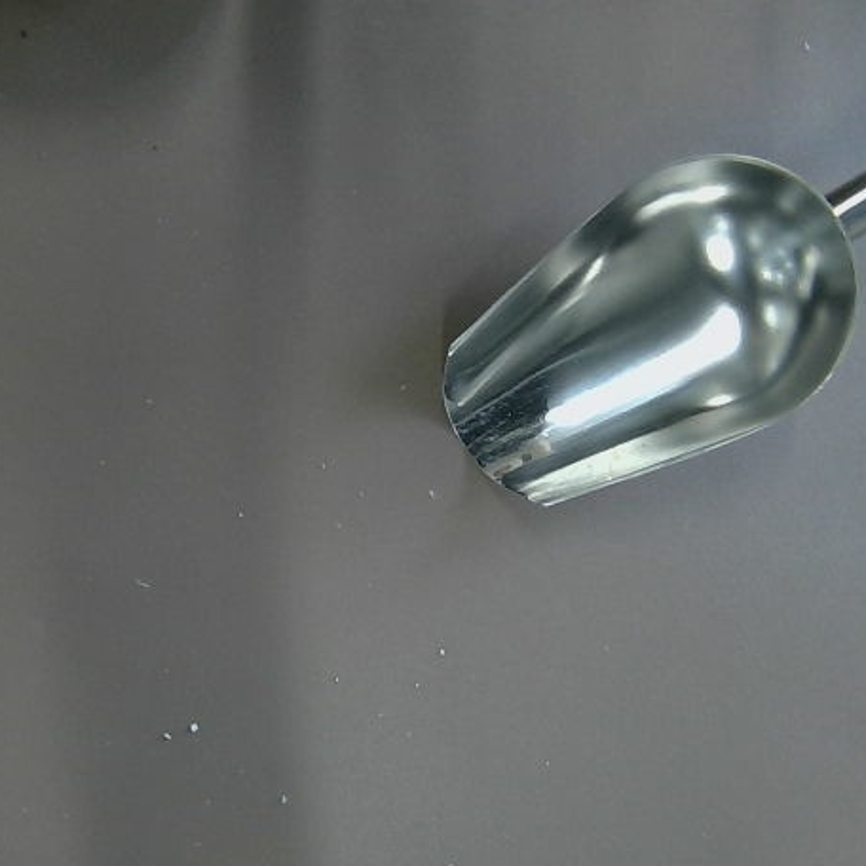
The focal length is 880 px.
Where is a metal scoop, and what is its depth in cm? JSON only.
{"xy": [656, 321], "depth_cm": 31.9}
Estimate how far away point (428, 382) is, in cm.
34.4
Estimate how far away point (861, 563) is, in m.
0.349
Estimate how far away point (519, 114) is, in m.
0.338
